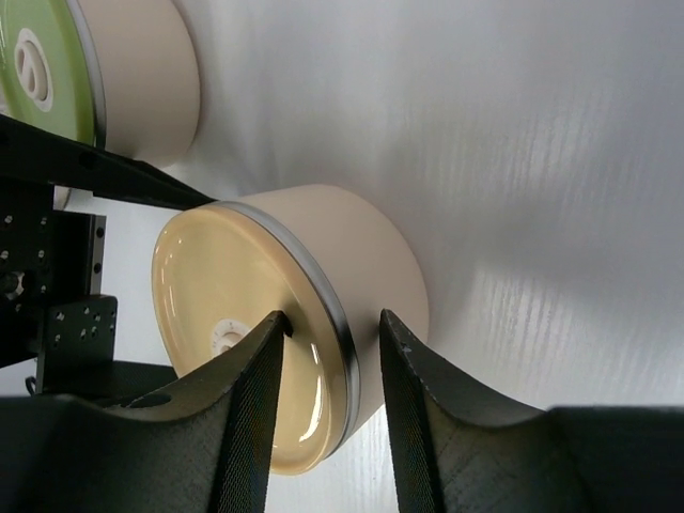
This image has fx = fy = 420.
**Question:** Suppose someone pokes the green-lidded tin @ (48, 64) so it slides right in the picture; does it go toward the centre or away from the centre of the frame?
**Answer:** toward the centre

**Question:** If the photo were rotated a quarter turn counterclockwise, would the green-lidded tin @ (48, 64) end up nearer the top or bottom?
**Answer:** bottom

**Question:** If a spotlight crossed the photo starting at the right edge, would it light the tan lid @ (214, 310) before or after lighting the centre?
**Answer:** after

